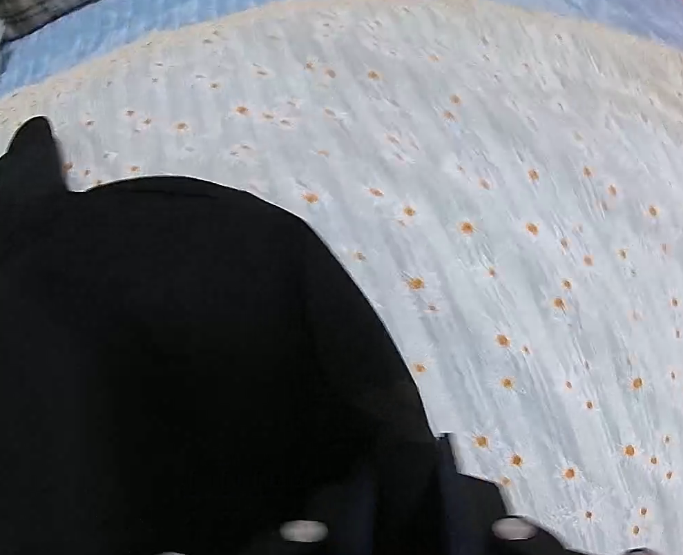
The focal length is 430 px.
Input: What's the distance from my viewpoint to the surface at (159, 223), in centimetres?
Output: ~19.0 centimeters
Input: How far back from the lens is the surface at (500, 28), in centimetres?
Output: ~29.9 centimeters
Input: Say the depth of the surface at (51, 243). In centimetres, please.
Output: ~18.9 centimeters
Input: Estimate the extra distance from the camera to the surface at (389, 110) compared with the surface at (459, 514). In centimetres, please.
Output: ~16.8 centimeters
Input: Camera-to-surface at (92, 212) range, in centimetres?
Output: ~19.9 centimeters
